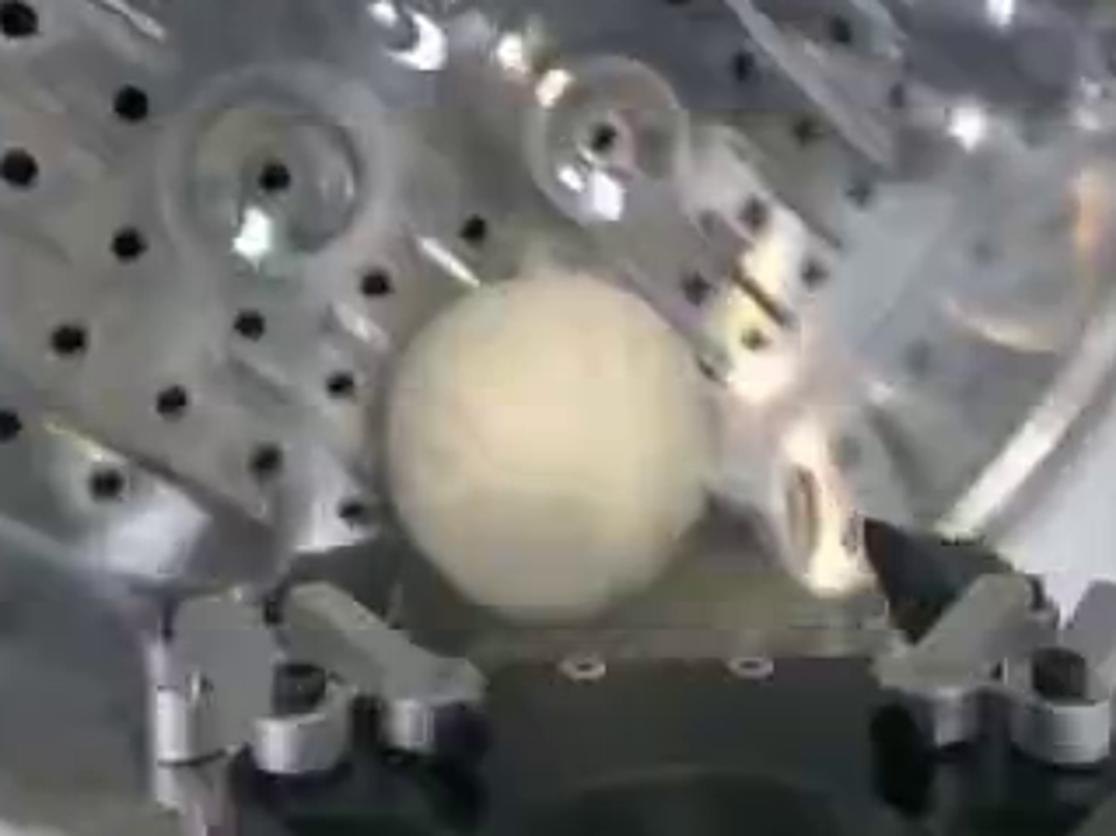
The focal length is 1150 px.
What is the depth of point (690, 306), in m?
0.276
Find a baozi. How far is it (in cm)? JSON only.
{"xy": [540, 445], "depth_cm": 22.6}
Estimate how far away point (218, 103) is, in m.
0.223
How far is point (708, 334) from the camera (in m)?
0.280
